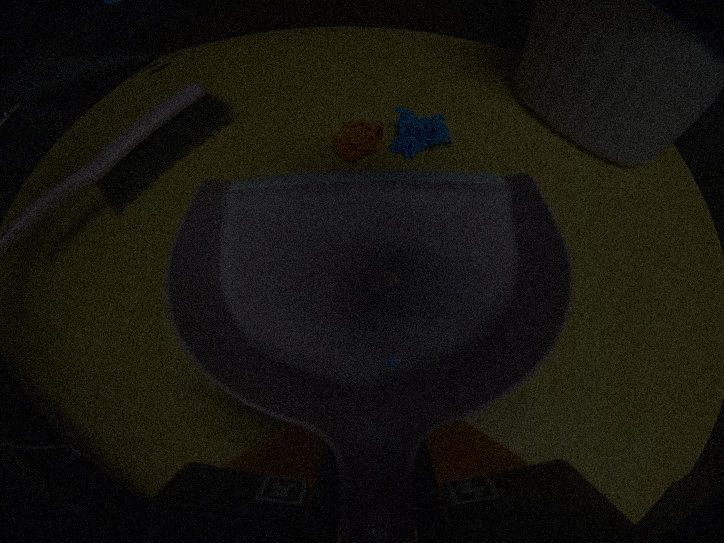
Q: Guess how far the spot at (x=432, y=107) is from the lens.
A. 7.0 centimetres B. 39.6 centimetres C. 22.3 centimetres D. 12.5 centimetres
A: C
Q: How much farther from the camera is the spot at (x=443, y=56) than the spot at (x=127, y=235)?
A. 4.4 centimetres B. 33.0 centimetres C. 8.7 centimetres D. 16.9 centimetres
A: C
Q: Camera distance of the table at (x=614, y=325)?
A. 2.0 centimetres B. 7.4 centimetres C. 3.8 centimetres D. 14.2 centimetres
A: D
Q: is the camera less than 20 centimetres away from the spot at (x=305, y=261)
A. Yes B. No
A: A
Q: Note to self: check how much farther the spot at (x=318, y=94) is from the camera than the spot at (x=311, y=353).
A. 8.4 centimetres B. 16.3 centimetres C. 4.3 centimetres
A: A
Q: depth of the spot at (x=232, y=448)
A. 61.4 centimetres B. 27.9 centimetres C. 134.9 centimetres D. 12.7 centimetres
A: D
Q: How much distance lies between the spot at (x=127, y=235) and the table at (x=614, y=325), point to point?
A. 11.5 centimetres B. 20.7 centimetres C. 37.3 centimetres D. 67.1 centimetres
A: C
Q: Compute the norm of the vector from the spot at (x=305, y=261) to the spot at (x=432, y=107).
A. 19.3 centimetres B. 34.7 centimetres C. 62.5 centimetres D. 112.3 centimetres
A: A
